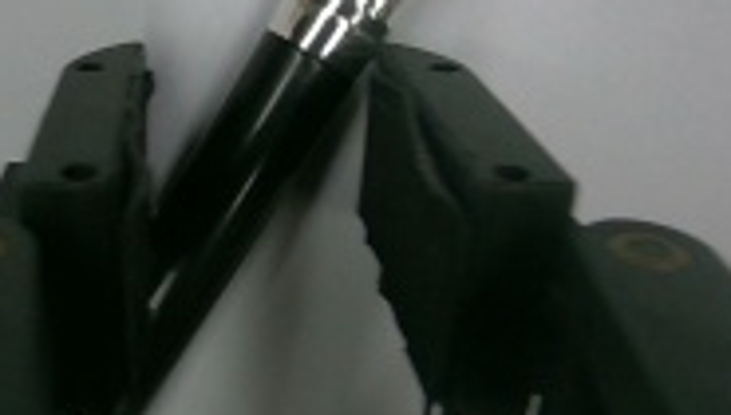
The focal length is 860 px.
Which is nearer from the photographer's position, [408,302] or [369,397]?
[408,302]

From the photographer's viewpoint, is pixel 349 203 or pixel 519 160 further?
pixel 349 203

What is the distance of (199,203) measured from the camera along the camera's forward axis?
0.345 ft

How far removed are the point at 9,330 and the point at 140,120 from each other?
0.117ft

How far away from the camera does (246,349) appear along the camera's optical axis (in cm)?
11.8

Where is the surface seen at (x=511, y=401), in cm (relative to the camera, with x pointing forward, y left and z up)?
(8.8, -1.3, -1.8)

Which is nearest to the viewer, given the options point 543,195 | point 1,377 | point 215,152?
point 1,377

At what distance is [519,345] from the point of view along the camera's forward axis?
0.085m

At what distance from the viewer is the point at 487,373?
86 millimetres

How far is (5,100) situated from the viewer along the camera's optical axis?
0.343ft

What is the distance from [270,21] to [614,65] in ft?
0.143

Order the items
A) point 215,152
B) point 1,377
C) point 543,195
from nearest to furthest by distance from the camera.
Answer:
point 1,377
point 543,195
point 215,152

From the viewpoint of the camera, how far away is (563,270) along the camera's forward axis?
0.261ft

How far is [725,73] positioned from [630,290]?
0.180ft

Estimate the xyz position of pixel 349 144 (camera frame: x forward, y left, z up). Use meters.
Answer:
(0.107, 0.002, 0.008)

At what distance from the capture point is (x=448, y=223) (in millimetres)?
81

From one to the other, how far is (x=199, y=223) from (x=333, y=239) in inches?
0.75

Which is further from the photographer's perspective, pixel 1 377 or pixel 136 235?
pixel 136 235

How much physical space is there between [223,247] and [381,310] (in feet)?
0.078

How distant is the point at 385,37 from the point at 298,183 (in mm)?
22

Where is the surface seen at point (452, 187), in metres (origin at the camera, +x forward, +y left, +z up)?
(0.082, -0.008, 0.002)

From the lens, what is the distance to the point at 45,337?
68 millimetres

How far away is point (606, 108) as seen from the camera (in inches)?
4.56
